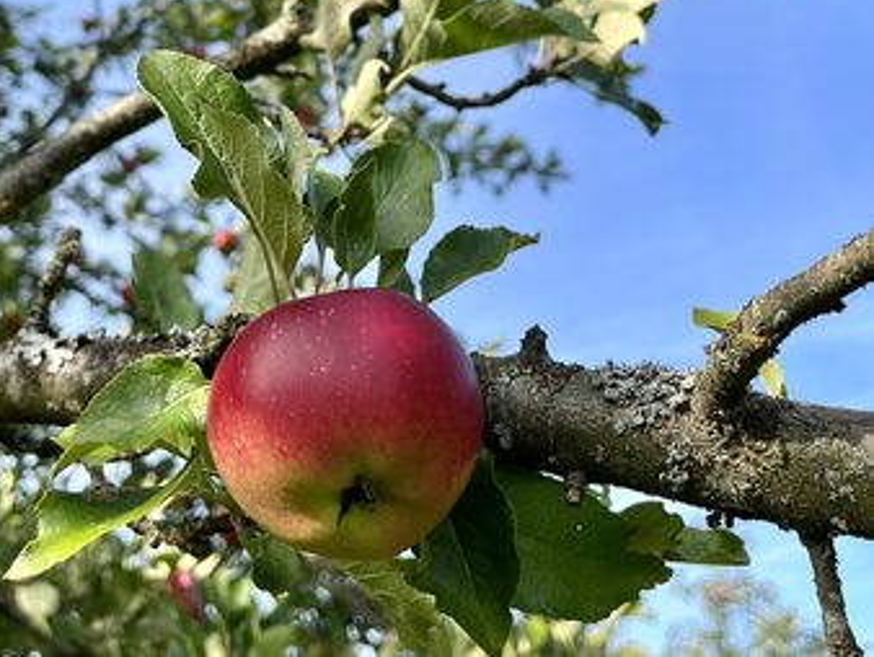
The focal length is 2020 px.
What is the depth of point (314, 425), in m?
0.491
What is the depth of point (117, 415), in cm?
50.6
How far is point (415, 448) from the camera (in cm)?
48.6
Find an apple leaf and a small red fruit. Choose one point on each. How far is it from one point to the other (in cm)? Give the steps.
Apple leaf: pixel (231, 153), depth ~ 51.4 cm
Small red fruit: pixel (347, 422), depth ~ 48.9 cm
Offset across the image ~ 7.2 cm
Depth offset = 51.4 - 48.9 = 2.5 cm
Straight-line distance = sqrt(offset across the image**2 + depth offset**2) = sqrt(7.2**2 + 2.5**2) = 7.6 cm
